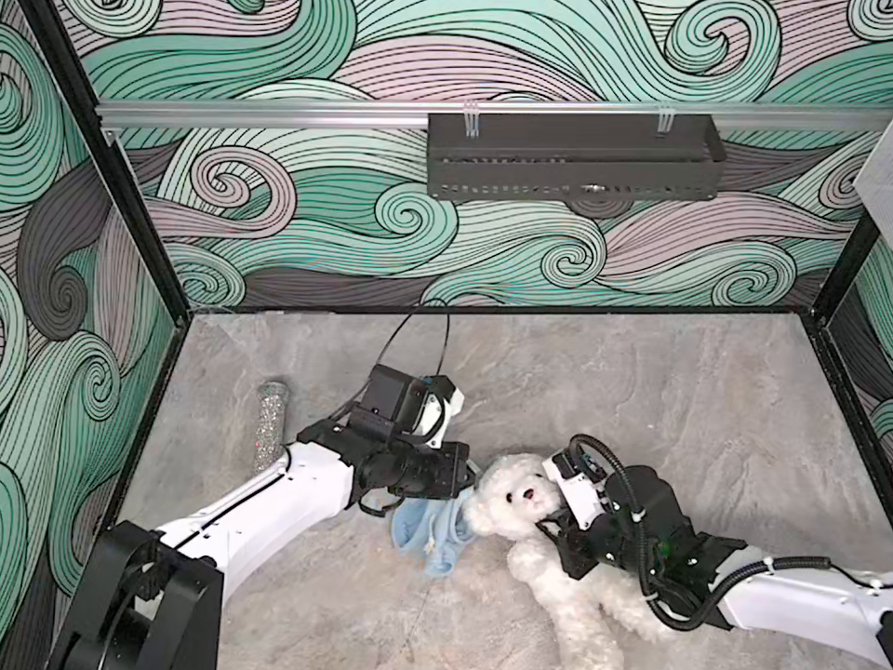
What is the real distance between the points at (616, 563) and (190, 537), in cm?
46.0
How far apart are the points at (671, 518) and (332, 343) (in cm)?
70.8
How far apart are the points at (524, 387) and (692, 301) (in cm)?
38.6
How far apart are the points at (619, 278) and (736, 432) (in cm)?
34.5
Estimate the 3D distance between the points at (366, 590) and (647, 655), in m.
0.37
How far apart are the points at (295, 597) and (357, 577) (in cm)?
8.4
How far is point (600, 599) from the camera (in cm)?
83.4
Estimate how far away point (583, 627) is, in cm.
78.4
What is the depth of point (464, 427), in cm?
107.7
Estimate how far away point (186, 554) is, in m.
0.47
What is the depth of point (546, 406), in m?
1.10
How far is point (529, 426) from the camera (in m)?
1.08
